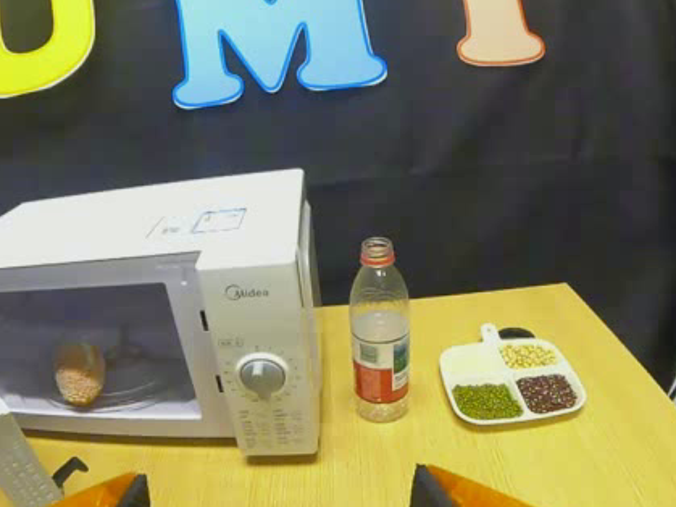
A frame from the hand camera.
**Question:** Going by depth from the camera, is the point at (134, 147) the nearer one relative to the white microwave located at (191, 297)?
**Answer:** no

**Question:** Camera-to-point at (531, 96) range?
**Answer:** 74.5 cm

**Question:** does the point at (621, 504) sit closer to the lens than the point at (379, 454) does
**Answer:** yes

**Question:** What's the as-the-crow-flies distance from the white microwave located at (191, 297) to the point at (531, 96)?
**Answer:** 62.9 cm

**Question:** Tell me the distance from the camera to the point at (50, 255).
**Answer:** 43.2 cm

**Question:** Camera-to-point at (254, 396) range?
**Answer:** 43.8 cm

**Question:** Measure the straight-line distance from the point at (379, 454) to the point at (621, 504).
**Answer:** 25.2 cm

